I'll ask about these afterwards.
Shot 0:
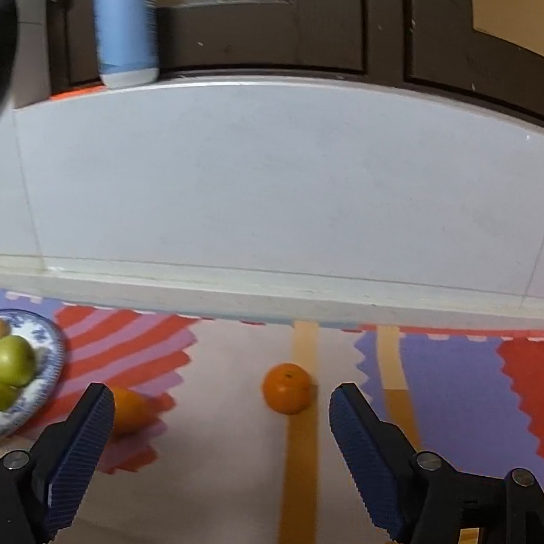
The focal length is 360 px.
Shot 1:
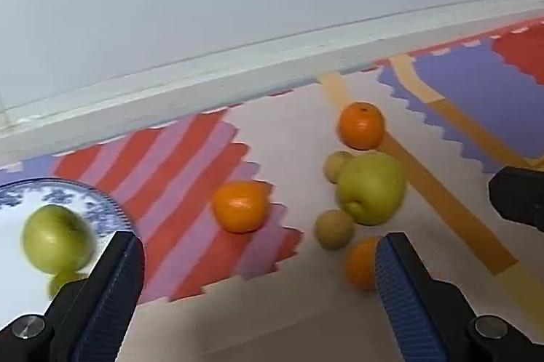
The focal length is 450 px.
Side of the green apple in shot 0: left.
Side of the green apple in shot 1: right.
